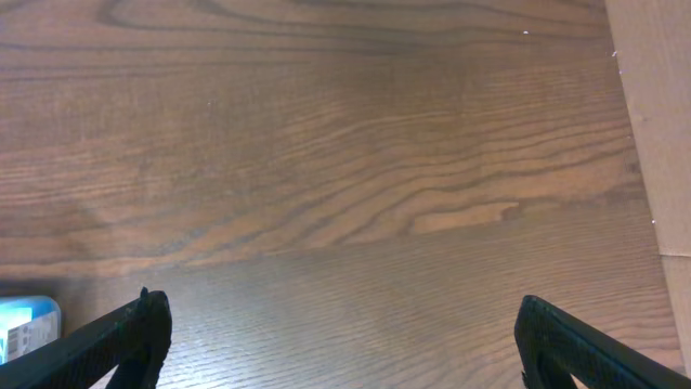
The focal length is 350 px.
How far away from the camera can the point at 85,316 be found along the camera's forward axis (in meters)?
0.32

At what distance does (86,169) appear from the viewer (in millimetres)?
329

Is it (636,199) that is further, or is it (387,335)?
(636,199)

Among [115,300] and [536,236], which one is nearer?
[115,300]

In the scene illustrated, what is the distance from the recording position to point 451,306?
1.153 feet

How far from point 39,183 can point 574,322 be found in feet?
1.38

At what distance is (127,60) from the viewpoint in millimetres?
343

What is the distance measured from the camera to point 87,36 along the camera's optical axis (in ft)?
1.12

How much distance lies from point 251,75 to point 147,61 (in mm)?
103

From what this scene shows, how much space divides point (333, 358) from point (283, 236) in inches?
4.92

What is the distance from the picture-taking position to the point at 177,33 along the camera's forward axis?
1.150ft

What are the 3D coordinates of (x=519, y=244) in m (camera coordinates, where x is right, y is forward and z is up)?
(0.181, 0.366, -0.052)

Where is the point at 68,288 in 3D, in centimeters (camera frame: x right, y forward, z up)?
(-25.4, 31.7, -8.7)

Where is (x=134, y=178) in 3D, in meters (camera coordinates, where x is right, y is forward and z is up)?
(-0.202, 0.333, 0.016)

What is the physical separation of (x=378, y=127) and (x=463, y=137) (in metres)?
0.09

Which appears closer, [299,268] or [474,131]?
[299,268]

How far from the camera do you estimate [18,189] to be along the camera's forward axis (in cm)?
32.1

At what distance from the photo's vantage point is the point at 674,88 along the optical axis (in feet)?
1.16

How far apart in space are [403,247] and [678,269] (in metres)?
0.30

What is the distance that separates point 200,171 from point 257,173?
5.4cm

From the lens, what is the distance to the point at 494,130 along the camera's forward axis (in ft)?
1.24
